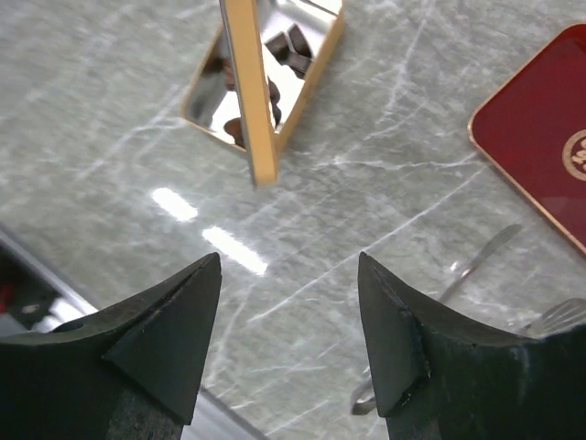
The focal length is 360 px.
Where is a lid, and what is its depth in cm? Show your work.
Pixel: (255, 98)
Edges: (237, 93), (268, 88)
Span in pixels = sqrt((268 - 237)**2 + (93 - 88)**2) = 31 px
Real span ~ 1.4 cm
Distance = focal length * real span / span in pixels = 360 * 1.4 / 31 = 16.3 cm
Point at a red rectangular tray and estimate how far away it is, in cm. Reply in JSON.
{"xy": [527, 128], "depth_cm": 38.7}
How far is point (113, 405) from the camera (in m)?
0.069
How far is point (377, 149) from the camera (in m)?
0.414
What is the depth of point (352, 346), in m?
0.421
